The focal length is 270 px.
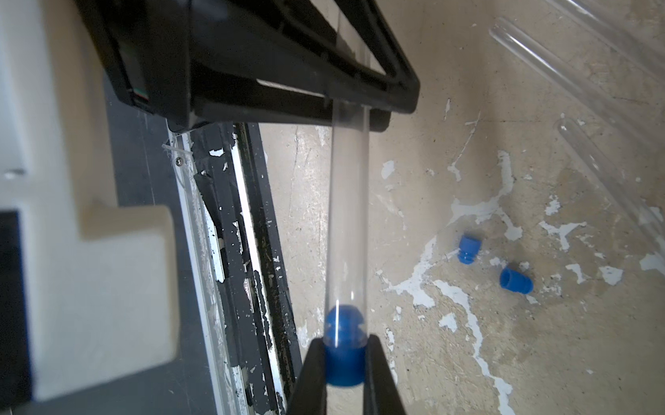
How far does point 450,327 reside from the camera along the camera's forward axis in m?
0.242

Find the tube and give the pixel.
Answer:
(348,218)

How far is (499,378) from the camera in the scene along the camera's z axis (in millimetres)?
232

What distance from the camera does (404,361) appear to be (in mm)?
256

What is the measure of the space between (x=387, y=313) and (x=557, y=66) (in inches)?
9.68

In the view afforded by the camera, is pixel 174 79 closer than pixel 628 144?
Yes

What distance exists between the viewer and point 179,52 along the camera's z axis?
0.072 metres

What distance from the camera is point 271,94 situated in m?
0.101

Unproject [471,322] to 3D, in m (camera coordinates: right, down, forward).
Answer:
(0.124, 0.095, 0.237)

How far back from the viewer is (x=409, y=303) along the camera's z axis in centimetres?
25.2

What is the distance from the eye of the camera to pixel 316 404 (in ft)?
0.217

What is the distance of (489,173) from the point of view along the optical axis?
0.746 ft

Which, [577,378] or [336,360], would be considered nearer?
[336,360]

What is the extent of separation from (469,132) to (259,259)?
0.242 metres

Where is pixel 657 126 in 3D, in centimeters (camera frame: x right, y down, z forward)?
(24.5, -5.7, 19.2)

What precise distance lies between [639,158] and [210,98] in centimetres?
29.6

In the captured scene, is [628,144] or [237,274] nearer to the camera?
[628,144]

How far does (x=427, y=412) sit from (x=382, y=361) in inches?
9.05
